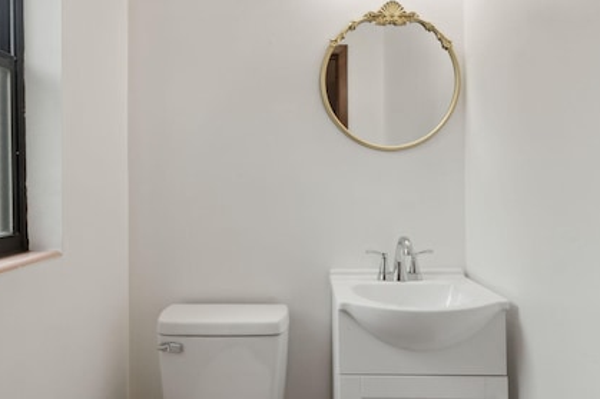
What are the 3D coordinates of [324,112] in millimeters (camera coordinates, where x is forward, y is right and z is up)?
(1723, 94, 336)

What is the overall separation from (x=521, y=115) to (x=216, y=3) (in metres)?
1.17

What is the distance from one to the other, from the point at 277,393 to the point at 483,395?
2.11 ft

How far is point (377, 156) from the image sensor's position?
1725 millimetres

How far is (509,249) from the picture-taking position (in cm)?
136

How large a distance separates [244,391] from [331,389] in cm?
41

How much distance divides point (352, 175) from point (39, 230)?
1.05 meters

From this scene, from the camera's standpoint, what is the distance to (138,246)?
68.4 inches

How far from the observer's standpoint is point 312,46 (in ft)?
5.64

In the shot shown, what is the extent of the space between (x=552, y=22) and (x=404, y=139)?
2.25 feet

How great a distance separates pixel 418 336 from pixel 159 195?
1066 mm

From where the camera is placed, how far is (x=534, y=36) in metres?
1.18

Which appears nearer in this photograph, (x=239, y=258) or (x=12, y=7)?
(x=12, y=7)

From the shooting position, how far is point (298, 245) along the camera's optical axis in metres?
1.72

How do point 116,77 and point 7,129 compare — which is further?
point 116,77

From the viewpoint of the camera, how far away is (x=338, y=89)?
5.62ft

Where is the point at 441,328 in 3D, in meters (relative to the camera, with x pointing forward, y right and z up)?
(1.25, 0.39, -0.35)

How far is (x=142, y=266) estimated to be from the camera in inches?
68.3

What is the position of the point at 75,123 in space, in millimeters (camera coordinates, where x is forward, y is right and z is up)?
(1313, -657, 223)

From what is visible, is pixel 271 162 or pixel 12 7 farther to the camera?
pixel 271 162

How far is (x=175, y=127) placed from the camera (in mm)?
1729
